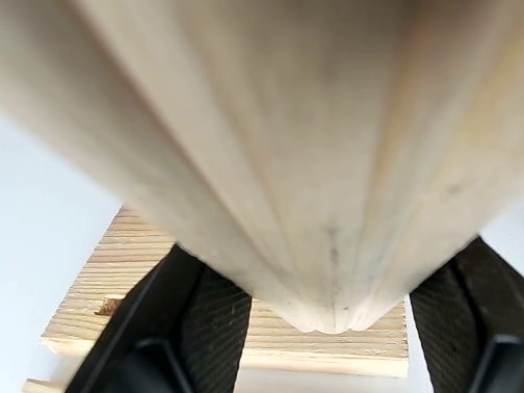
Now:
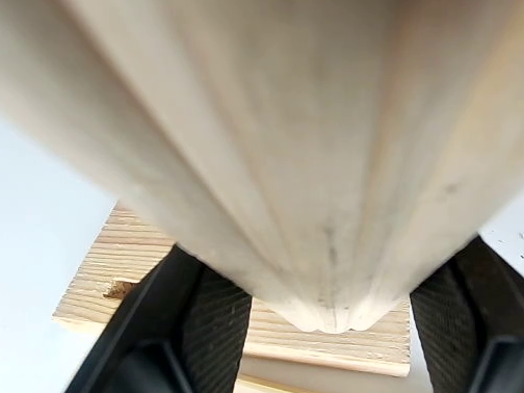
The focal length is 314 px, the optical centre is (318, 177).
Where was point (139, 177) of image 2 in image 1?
moved
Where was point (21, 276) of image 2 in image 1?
out of view
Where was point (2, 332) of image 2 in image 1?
out of view
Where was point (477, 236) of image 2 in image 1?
on the gripper
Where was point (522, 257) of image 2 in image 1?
hidden
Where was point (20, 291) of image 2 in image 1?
out of view
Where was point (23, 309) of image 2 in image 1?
out of view
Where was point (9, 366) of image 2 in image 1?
out of view
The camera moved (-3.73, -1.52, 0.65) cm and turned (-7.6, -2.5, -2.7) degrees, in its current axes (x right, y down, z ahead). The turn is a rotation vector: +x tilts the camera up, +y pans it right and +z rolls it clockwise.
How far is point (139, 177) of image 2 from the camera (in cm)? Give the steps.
Same point in image 1: it moved, so can't triangulate
Estimated depth ≈ 5.3 cm
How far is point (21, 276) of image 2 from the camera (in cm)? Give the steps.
Same point in image 1: out of view, so can't triangulate
Estimated depth ≈ 26.6 cm
